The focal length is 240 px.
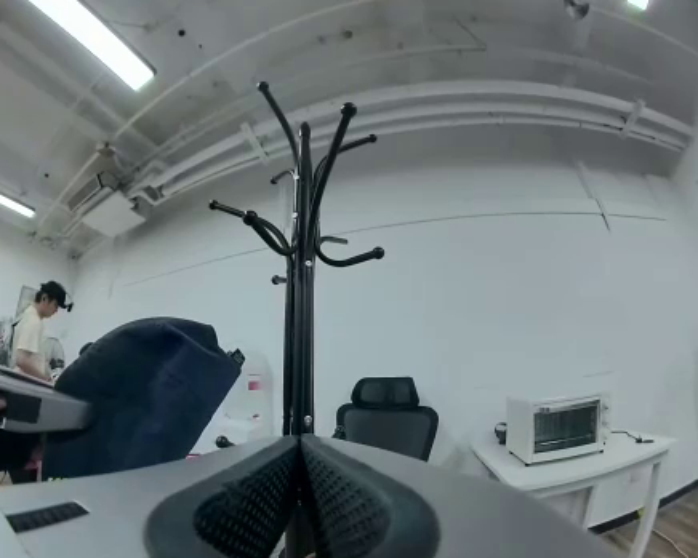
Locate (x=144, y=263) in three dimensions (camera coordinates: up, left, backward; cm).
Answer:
(28.2, 251.6, -238.6)

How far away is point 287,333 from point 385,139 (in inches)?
87.57

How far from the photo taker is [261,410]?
4.577 feet

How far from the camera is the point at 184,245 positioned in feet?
7.439

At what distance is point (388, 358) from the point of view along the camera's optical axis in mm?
1461

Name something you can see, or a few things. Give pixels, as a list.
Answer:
- cap (53, 291)

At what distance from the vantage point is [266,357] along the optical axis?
160.8 centimetres

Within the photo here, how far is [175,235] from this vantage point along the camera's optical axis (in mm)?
2372

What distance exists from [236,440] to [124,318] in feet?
7.800

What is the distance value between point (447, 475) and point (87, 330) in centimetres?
469.3

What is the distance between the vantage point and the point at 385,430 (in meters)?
1.152

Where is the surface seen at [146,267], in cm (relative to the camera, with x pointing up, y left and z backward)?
(21.4, 244.3, -234.1)

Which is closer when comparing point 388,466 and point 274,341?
point 388,466

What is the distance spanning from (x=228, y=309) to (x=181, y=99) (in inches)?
89.57

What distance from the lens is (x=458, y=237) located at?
1.646 m

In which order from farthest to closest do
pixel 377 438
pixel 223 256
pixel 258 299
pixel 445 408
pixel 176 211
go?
pixel 176 211
pixel 223 256
pixel 258 299
pixel 445 408
pixel 377 438

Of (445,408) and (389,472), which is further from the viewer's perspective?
(445,408)

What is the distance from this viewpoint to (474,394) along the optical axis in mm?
1291
